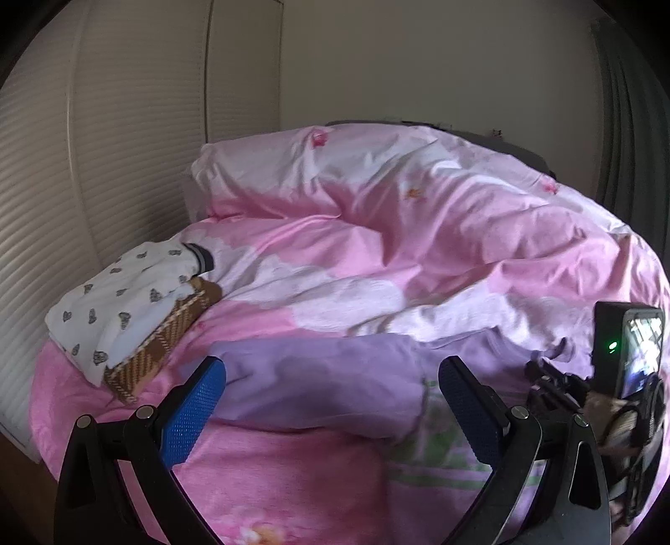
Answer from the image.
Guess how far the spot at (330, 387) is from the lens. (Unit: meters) 0.232
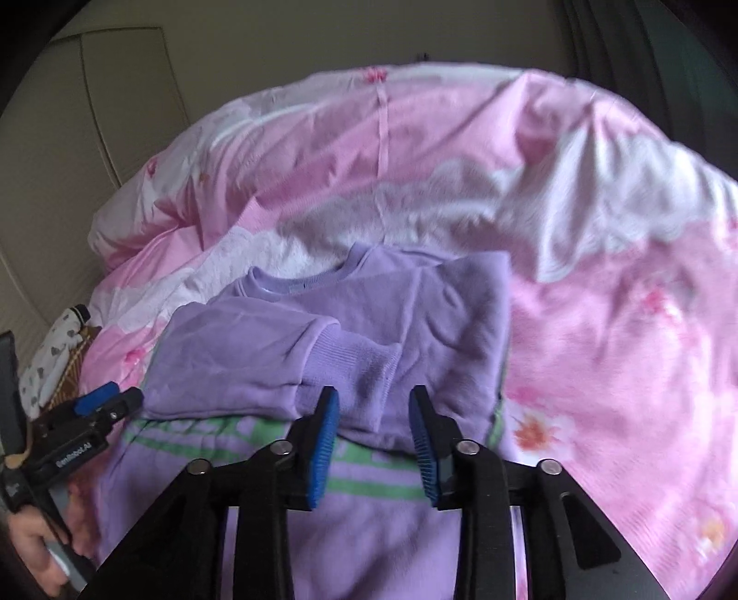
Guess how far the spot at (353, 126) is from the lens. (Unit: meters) 0.301
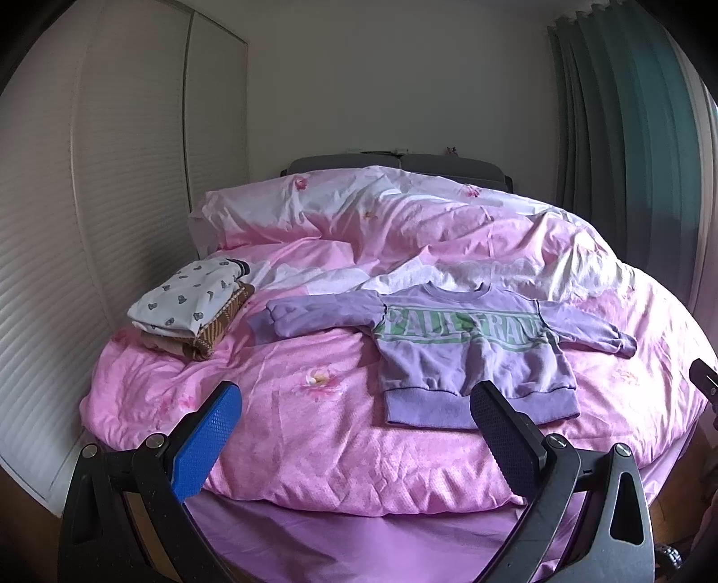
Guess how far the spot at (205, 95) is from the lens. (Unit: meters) 1.345
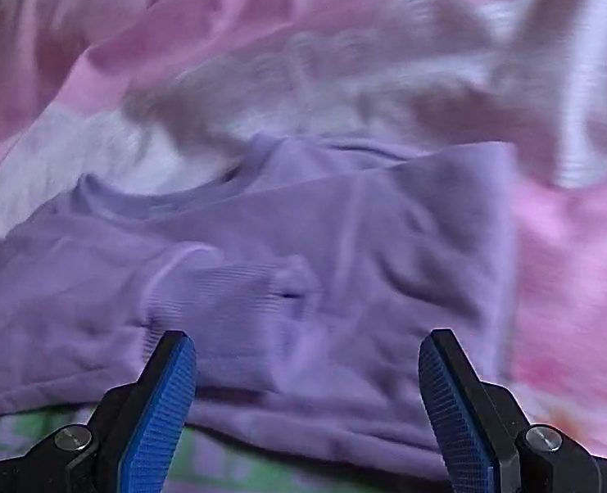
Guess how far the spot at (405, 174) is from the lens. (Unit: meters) 0.248
